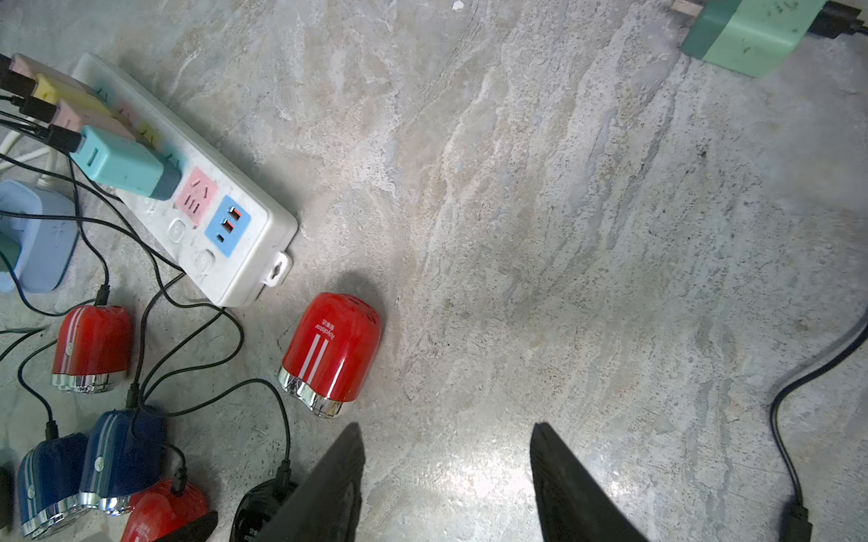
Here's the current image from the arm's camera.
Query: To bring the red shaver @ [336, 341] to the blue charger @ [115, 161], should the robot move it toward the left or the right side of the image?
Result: left
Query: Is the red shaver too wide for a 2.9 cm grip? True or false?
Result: true
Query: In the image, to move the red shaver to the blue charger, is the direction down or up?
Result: up
